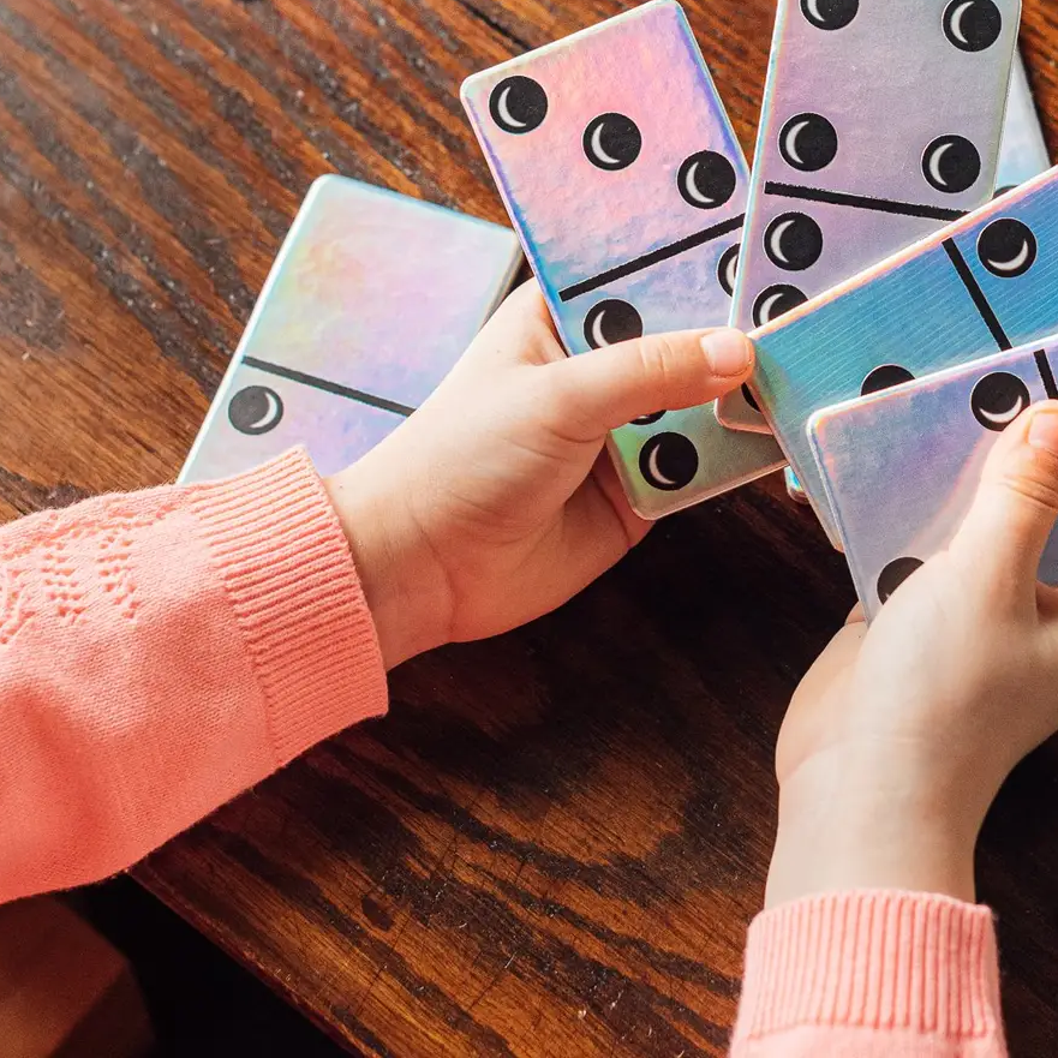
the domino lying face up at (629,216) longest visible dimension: 9 cm
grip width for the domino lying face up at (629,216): 4 cm
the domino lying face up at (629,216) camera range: 54 cm
